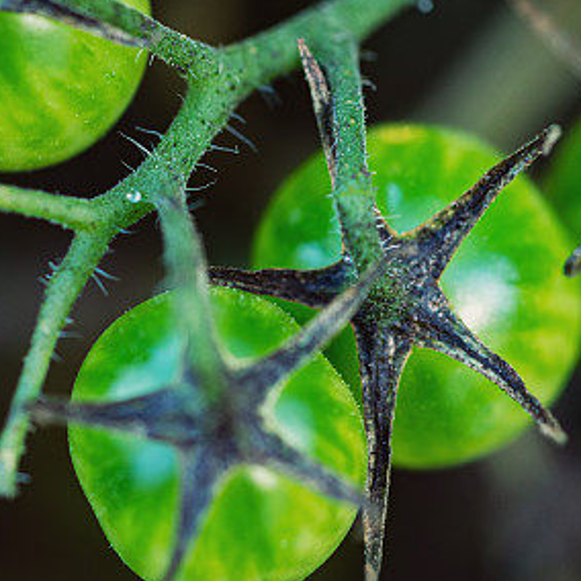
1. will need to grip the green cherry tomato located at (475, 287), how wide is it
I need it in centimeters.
1.9 cm
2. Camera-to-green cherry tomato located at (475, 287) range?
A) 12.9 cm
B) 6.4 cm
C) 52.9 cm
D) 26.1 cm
A)
